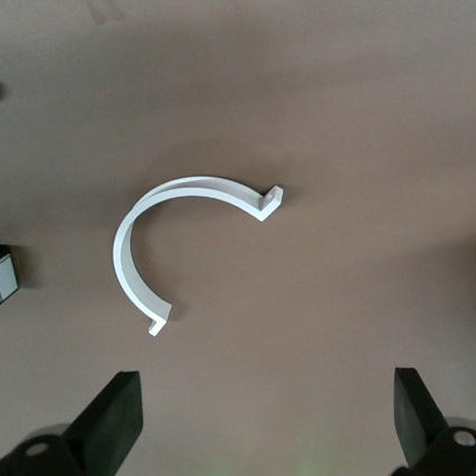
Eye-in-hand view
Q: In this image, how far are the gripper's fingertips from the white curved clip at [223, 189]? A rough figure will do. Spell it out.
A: Twenty-two centimetres
